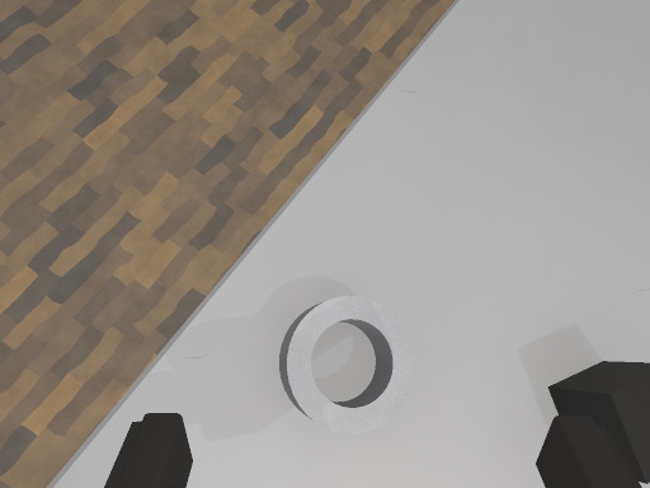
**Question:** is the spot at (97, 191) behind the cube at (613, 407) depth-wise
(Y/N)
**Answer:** Y

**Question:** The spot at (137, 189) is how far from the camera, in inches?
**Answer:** 42.4 inches

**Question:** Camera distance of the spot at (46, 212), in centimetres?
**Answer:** 101.8 centimetres

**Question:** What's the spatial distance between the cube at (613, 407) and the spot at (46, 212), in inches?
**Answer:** 44.3 inches

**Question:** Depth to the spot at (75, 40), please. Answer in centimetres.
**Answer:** 111.8 centimetres

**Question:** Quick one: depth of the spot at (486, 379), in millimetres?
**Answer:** 202 millimetres

